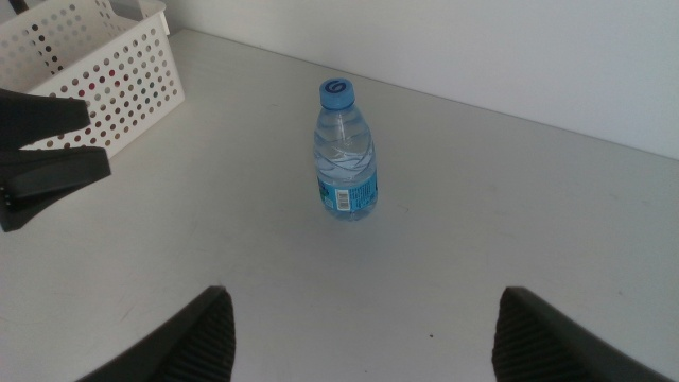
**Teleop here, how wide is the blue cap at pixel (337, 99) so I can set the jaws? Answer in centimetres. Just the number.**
2.9

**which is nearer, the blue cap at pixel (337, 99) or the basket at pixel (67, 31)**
blue cap

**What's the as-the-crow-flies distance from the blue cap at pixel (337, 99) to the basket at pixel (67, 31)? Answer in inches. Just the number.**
20.2

